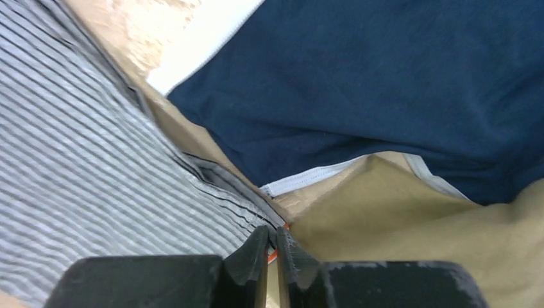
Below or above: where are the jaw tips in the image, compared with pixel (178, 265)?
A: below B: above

B

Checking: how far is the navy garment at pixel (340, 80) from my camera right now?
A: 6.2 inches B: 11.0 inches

A

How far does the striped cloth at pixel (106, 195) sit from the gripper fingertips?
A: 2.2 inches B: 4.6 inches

B

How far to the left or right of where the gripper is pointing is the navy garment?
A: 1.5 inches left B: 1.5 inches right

B

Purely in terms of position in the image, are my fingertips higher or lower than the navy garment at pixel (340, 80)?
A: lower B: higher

A

